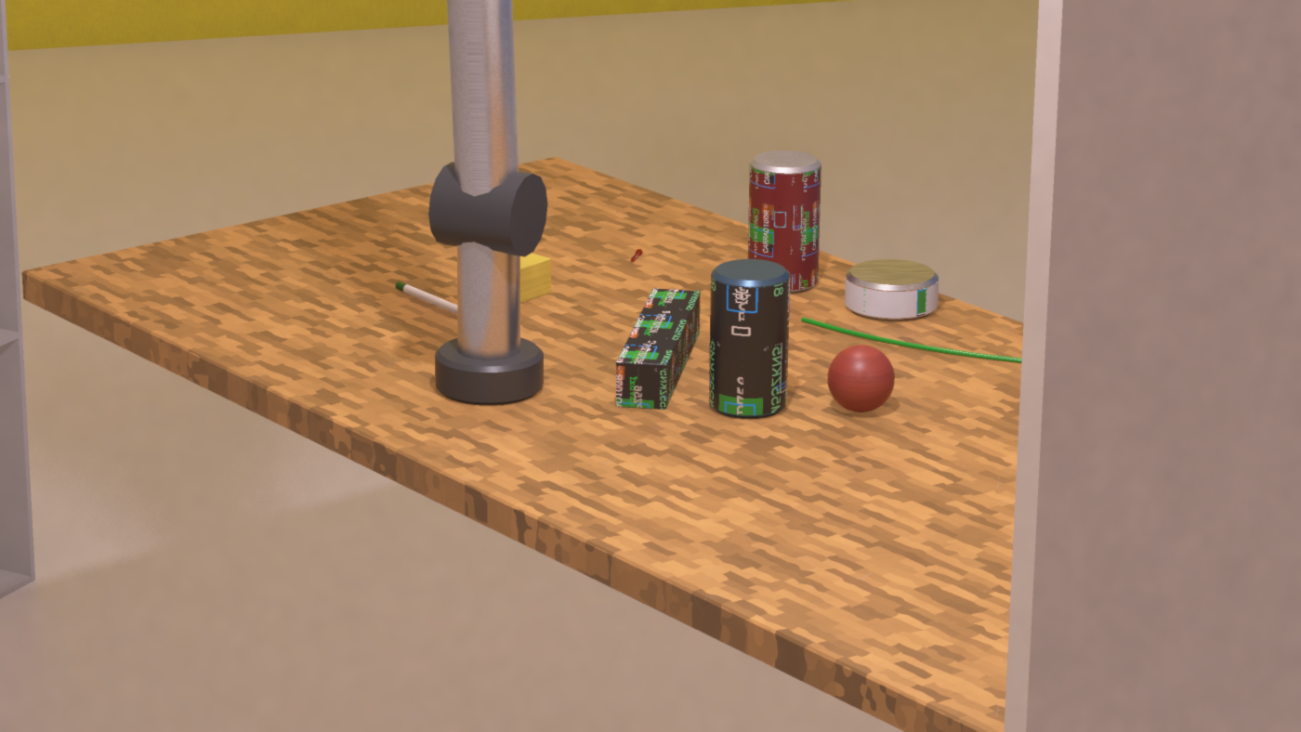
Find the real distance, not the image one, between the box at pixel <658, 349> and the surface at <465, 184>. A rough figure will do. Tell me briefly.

Around 0.2 meters, point to point.

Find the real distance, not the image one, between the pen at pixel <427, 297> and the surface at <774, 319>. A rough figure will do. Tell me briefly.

Around 0.4 meters, point to point.

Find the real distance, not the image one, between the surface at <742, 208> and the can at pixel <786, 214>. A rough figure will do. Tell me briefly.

Around 2.4 meters, point to point.

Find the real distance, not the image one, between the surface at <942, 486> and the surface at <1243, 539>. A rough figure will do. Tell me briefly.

Around 0.4 meters, point to point.

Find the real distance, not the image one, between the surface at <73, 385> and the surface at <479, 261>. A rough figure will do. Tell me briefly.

Around 2.0 meters, point to point.

